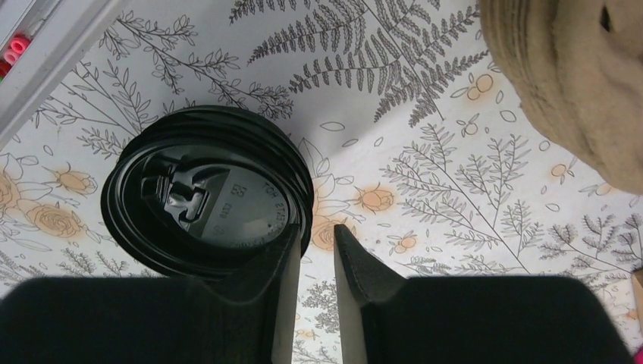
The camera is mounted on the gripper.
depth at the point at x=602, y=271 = 24.4 cm
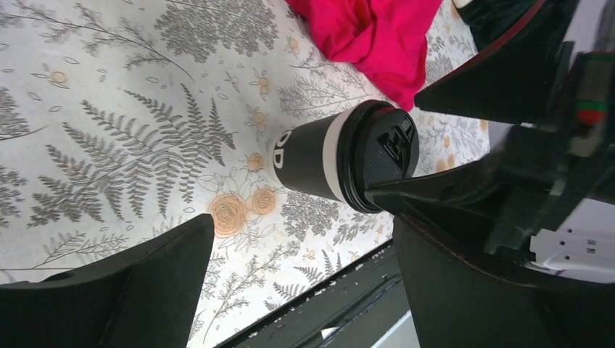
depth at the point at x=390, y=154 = 24.4 cm
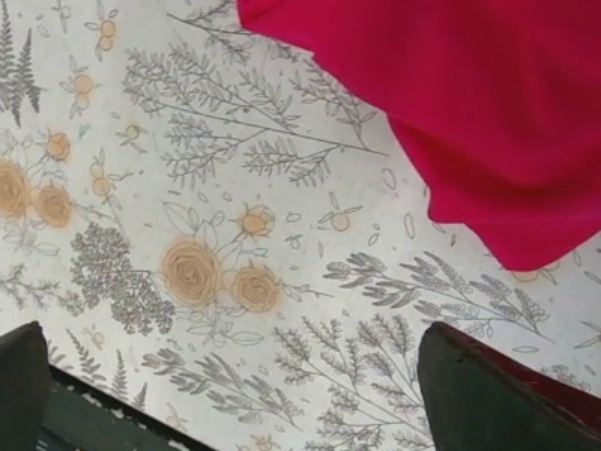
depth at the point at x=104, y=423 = 43.0 cm
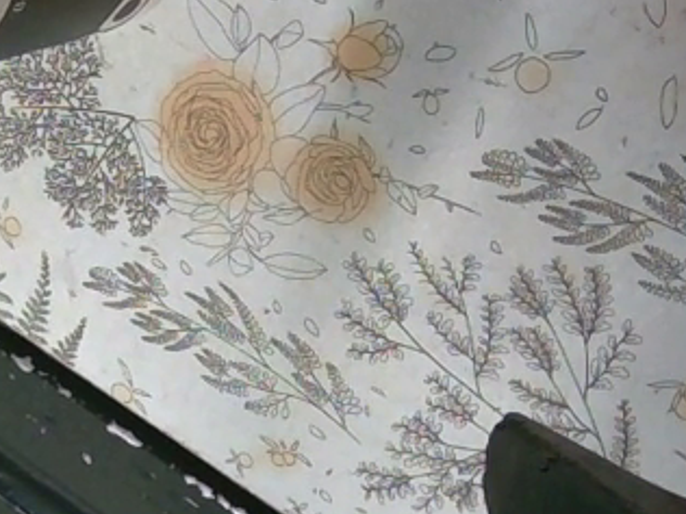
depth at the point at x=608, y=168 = 26.4 cm
